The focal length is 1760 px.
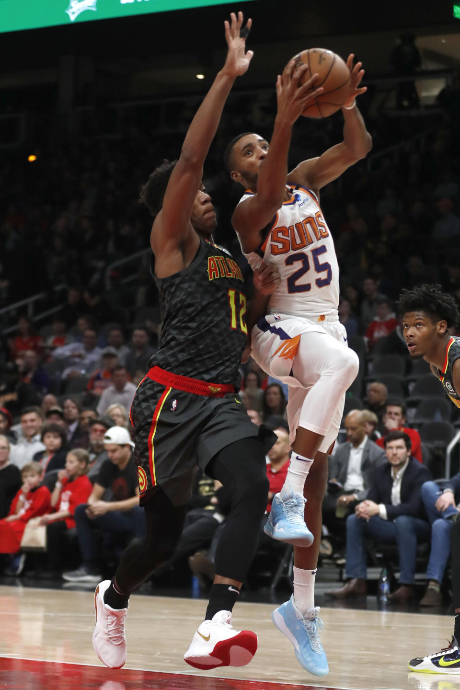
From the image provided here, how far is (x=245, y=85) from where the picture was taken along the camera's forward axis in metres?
32.4

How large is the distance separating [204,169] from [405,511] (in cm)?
1557

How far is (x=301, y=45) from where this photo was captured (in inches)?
1166

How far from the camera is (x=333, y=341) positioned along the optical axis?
24.4 feet

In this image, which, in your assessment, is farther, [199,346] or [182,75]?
[182,75]

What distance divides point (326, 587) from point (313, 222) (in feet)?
27.5

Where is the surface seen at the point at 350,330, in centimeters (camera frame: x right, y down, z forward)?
(143, -17, 2089)

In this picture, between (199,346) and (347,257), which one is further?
(347,257)

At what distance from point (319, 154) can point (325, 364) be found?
1997cm

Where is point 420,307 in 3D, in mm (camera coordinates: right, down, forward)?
(882, -171, 8123)

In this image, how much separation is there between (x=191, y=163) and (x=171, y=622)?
16.2 ft

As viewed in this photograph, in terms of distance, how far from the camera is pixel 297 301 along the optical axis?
25.5 ft

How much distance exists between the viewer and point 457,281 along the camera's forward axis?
20.2 meters

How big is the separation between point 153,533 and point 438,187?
1765cm

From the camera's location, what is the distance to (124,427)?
56.2 ft

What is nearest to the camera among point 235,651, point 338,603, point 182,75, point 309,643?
point 235,651

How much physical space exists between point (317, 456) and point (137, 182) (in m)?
22.8

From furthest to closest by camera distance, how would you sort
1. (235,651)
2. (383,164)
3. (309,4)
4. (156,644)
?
(383,164) > (309,4) > (156,644) > (235,651)

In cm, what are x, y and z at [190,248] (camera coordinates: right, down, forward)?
(-16, -39, 710)

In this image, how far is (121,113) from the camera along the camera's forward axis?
3307cm

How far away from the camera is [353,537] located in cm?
1445

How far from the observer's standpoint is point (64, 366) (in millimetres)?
24442

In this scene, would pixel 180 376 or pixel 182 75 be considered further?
pixel 182 75
